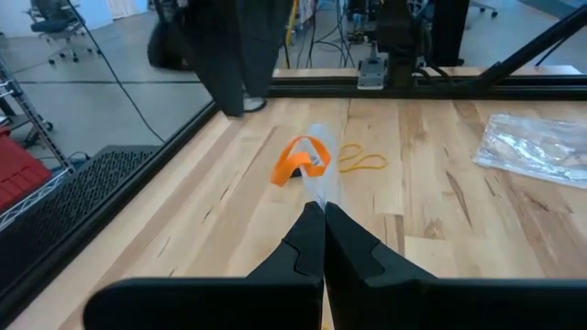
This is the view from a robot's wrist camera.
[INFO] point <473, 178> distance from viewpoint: 38 cm.
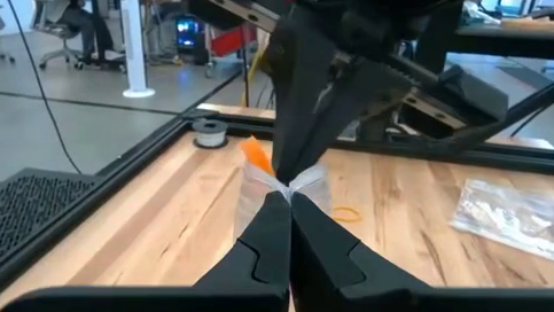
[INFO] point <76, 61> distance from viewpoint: 427 cm.
